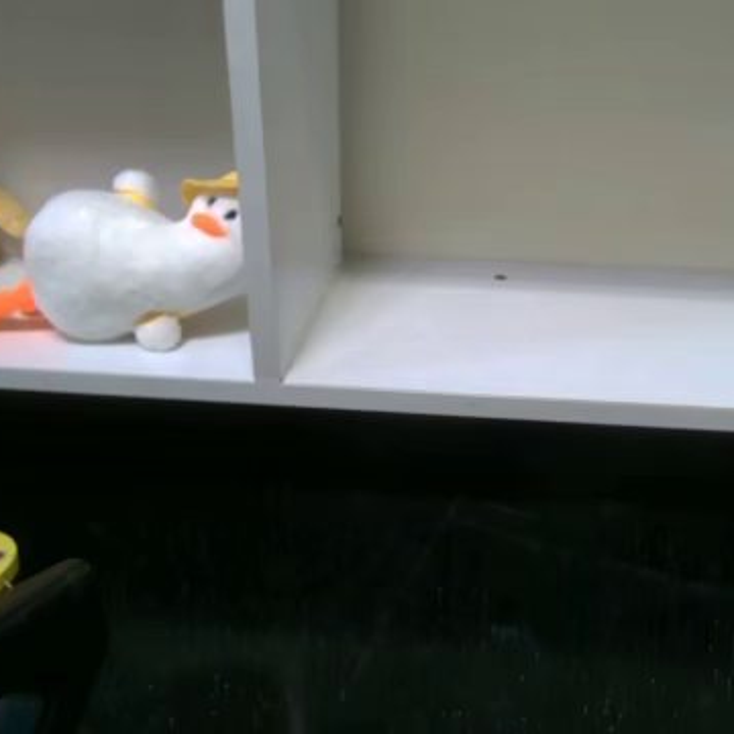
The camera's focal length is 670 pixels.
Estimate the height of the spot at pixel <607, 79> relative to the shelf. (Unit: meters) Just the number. 0.116
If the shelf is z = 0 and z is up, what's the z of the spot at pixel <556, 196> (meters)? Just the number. 0.045
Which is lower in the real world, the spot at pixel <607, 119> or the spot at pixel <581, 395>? spot at pixel <581, 395>
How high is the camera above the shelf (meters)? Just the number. 0.164
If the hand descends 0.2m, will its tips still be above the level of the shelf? no
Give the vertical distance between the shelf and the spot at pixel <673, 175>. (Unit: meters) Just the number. 0.061
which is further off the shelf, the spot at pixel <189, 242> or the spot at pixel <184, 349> spot at pixel <189, 242>
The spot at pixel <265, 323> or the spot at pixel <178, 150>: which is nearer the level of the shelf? spot at pixel <265, 323>
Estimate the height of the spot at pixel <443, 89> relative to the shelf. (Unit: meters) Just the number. 0.106
